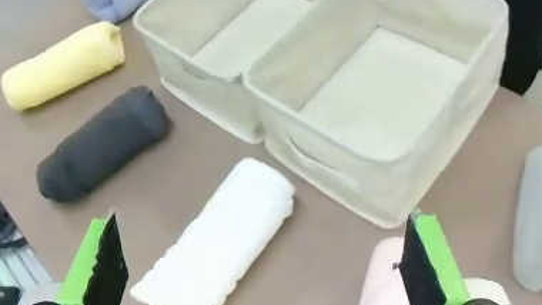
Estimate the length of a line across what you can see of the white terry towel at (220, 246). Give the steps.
True size ≈ 8.2 cm
Endpoints: (191, 222), (247, 269)
Size in pixels = √((247 − 191)² + (269 − 222)²) = 73 px
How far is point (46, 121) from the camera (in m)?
0.830
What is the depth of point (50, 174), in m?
0.672
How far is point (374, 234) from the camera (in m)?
0.584
